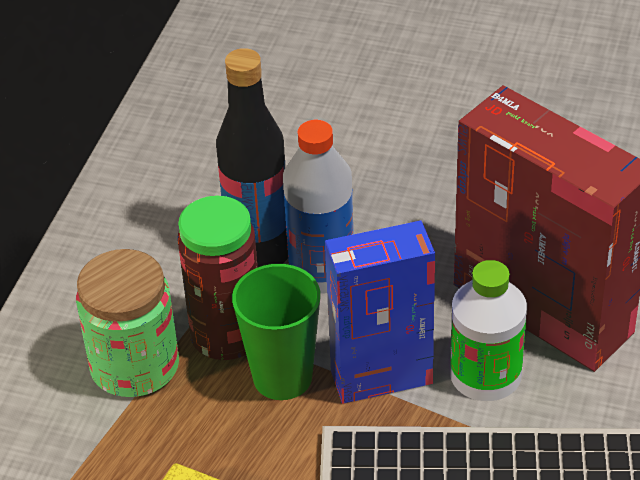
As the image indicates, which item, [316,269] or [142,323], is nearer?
[142,323]

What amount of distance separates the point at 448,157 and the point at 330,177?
0.242 metres

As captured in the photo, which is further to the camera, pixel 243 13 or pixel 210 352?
pixel 243 13

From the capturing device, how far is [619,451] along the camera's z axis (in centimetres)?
146.1

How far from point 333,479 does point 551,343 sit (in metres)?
0.247

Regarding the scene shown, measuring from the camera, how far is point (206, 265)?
1.469 meters

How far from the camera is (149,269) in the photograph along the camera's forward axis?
1486mm

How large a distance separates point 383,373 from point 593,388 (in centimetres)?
18.4

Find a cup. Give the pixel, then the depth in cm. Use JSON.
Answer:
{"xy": [279, 346], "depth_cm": 146.5}

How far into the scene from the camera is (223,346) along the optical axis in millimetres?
1542

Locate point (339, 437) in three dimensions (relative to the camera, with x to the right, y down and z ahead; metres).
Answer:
(0.016, 0.165, 1.478)

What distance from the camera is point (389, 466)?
1457 mm

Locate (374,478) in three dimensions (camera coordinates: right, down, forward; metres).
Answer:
(0.045, 0.196, 1.451)

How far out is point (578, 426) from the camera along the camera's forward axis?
4.917 feet

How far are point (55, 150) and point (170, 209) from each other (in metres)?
1.445

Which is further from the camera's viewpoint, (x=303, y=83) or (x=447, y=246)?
(x=303, y=83)

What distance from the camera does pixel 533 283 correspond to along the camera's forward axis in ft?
5.011

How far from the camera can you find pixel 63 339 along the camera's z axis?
1.587 meters
